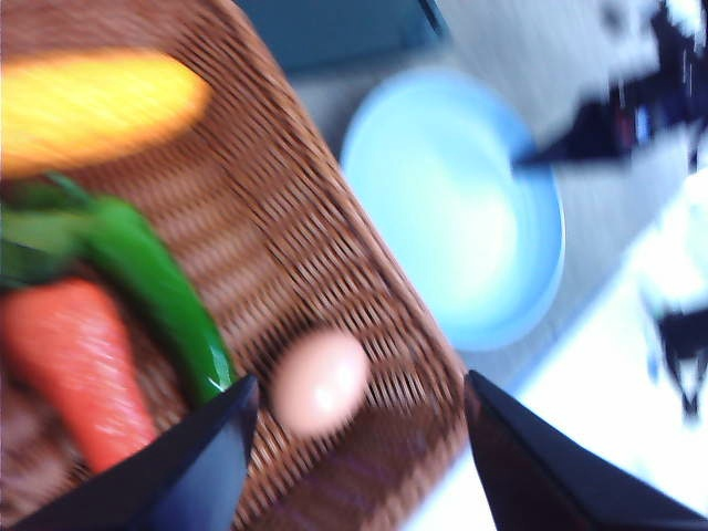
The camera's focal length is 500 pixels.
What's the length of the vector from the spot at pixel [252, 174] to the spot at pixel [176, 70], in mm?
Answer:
My estimate is 65 millimeters.
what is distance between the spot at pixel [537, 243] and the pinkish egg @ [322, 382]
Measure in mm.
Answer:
Estimated: 279 millimeters.
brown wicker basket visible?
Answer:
Yes
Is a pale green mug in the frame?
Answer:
No
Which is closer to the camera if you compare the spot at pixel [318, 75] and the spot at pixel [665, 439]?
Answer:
That's the spot at pixel [318, 75].
